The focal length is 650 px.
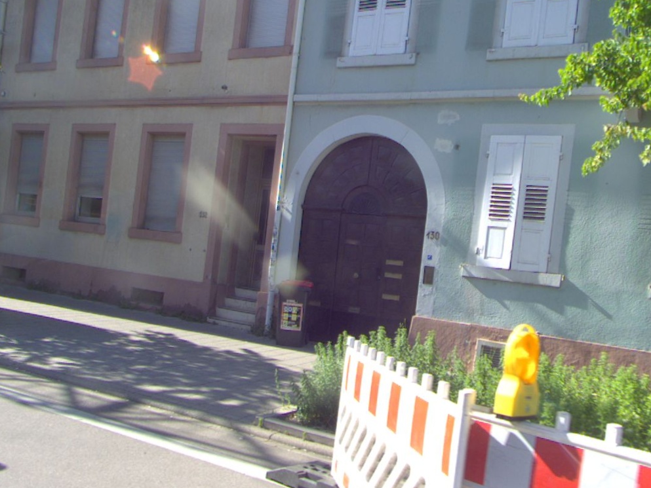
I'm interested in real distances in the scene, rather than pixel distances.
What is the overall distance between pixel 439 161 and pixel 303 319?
337cm

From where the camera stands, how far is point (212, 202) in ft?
42.2

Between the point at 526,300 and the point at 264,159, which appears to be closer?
the point at 526,300

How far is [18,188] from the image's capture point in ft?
53.5

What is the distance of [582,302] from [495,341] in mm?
1382

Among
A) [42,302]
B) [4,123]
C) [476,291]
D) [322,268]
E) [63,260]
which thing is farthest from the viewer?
[4,123]

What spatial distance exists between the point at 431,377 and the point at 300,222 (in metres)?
6.12

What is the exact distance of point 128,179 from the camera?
14.1 meters

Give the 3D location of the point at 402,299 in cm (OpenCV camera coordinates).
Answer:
(130, 90, 1076)

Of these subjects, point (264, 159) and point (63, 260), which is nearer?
point (264, 159)

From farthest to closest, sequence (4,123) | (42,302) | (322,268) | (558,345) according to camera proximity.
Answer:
(4,123) → (42,302) → (322,268) → (558,345)

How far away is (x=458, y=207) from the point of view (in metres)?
10.3

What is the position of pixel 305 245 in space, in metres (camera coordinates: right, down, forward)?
(-0.35, 0.04, 11.90)

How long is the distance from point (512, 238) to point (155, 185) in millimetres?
7784

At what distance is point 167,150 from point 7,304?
4301 mm

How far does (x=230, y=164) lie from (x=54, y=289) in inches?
212

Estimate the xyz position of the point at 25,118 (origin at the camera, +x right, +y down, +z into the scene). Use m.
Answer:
(-7.13, -2.88, 16.06)

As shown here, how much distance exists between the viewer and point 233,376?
8.26 m

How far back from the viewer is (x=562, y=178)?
9412 mm

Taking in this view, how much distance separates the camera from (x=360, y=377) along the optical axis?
4.20m

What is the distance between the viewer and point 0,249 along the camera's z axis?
16.2 metres

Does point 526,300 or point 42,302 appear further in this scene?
point 42,302

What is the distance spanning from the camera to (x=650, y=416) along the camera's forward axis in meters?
5.21
